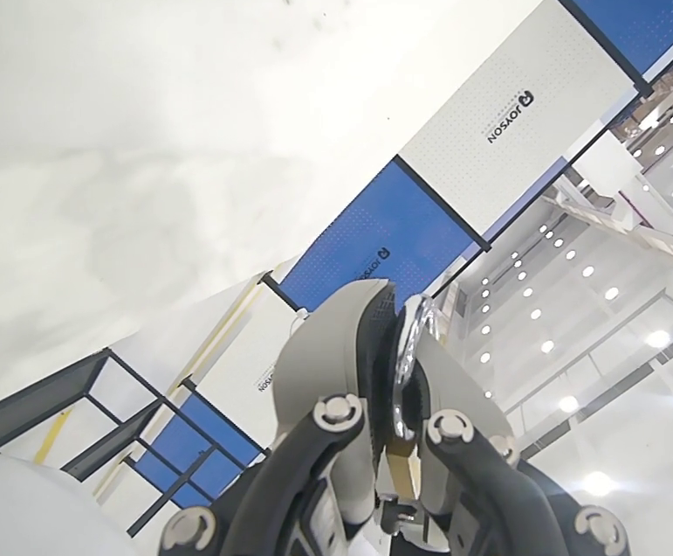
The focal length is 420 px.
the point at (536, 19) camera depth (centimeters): 272.7
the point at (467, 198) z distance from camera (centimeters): 311.4
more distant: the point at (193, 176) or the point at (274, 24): point at (193, 176)
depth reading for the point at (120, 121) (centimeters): 16.4
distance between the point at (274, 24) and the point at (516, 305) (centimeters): 1161.1
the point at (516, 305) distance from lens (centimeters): 1070.0
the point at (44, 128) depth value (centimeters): 14.3
